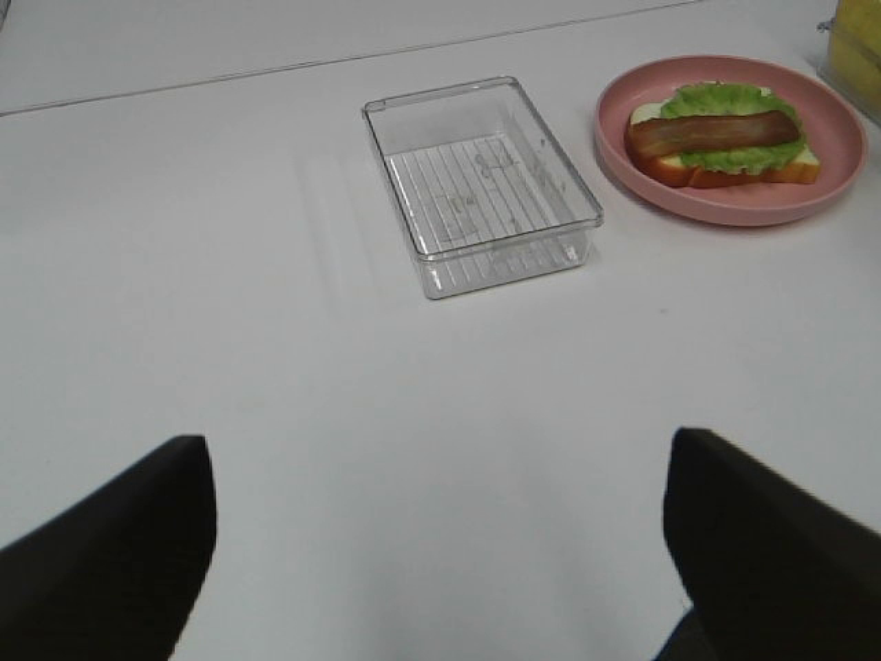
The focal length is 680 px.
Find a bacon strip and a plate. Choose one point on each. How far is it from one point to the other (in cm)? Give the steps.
Bacon strip: pixel (653, 138), depth ≈ 54.6 cm
Plate: pixel (836, 134), depth ≈ 56.0 cm
Difference in the image plane ≈ 15.3 cm
Depth difference = 56.0 - 54.6 = 1.4 cm
Straight-line distance = √(difference in the image plane² + depth difference²) = √(15.3² + 1.4²) = 15.4 cm
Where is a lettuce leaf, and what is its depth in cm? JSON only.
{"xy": [705, 97], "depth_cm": 57.6}
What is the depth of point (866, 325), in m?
0.452
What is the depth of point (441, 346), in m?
0.451
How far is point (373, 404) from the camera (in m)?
0.422
